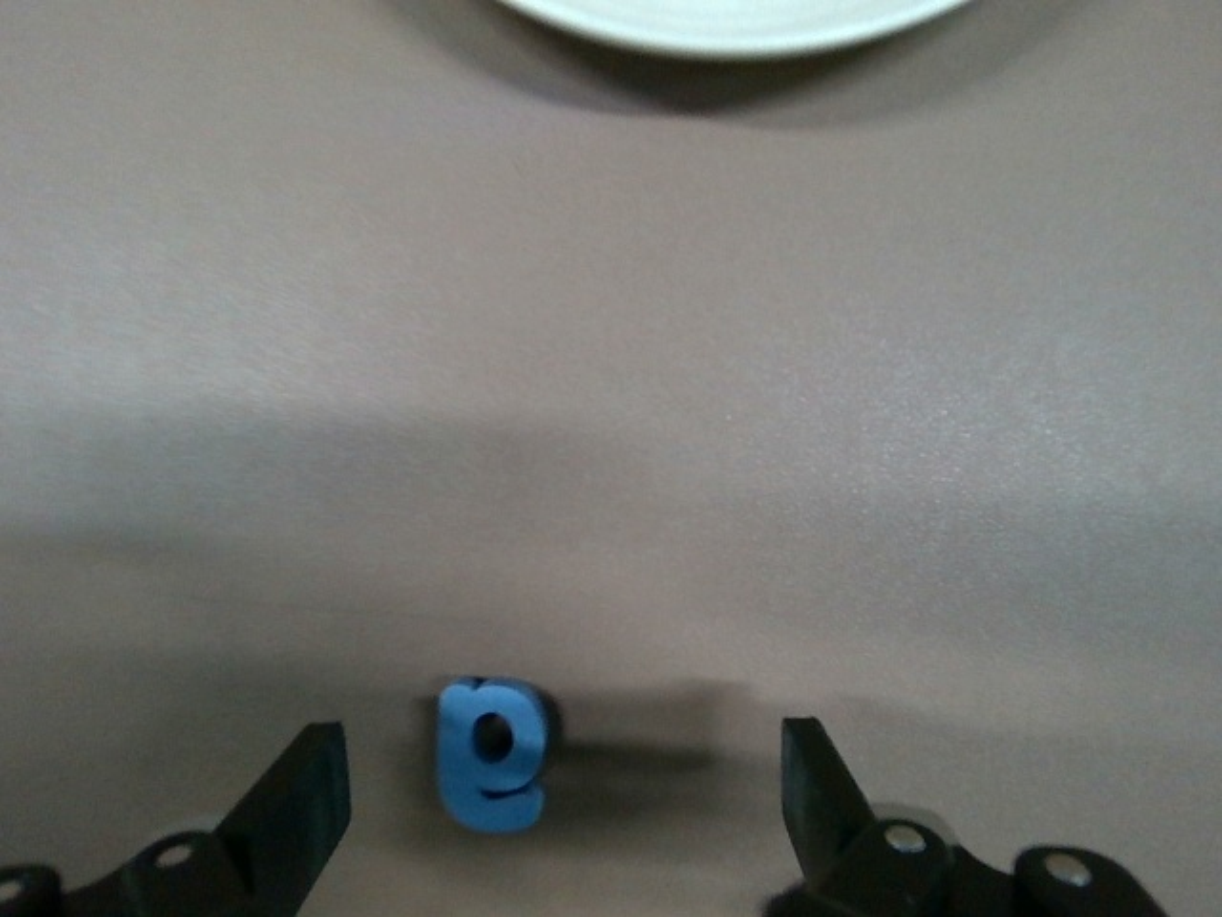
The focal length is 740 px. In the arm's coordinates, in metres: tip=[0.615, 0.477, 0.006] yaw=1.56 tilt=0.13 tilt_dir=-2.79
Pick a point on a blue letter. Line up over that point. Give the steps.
Blue letter: at (493, 755)
Spot straight below the gripper: (570, 716)
Gap right in the picture ≈ -0.018 m
Gap up in the picture ≈ -0.007 m
Picture right, in the arm's axes = (cos(yaw), sin(yaw)) = (cos(1.56), sin(1.56)) = (0.011, 1.000)
Picture up, in the arm's axes = (-sin(yaw), cos(yaw)) = (-1.000, 0.011)
Move = gap right × picture right + gap up × picture up = -0.018 × (0.011, 1.000) + (-0.007) × (-1.000, 0.011) = (0.007, -0.018) m
Goal = tip + move = (0.615, 0.477) + (0.007, -0.018) = (0.622, 0.459) m
Distance to move = √(0.007² + (-0.018)²) = 0.019 m
Already lined up (within 0.02 m)? 0.019 < 0.02, so yes
